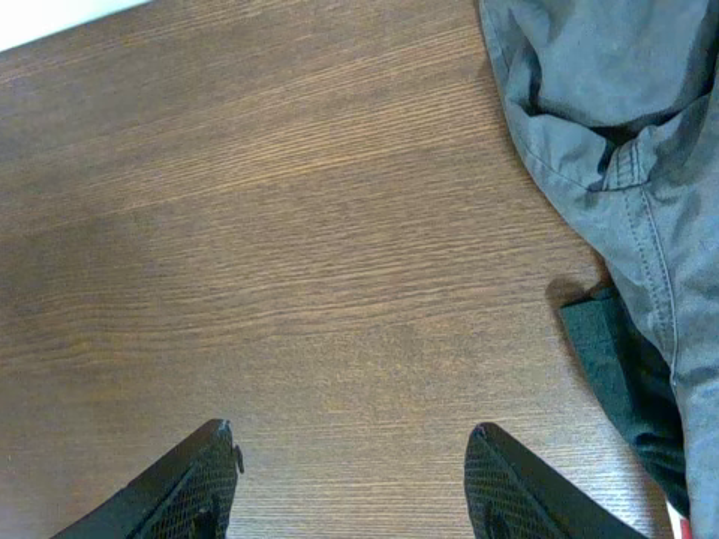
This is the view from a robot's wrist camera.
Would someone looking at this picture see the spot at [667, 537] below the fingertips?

yes

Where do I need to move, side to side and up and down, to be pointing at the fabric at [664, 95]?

right: 0.154 meters; up: 0.050 meters

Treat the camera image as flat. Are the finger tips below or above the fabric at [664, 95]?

below

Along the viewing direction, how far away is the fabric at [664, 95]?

0.237 meters

